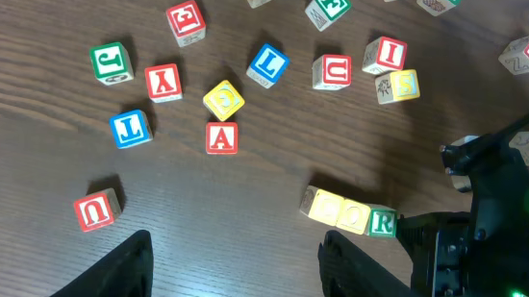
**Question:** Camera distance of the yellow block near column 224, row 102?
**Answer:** 30.4 cm.

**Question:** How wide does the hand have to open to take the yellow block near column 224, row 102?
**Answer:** 3.3 cm.

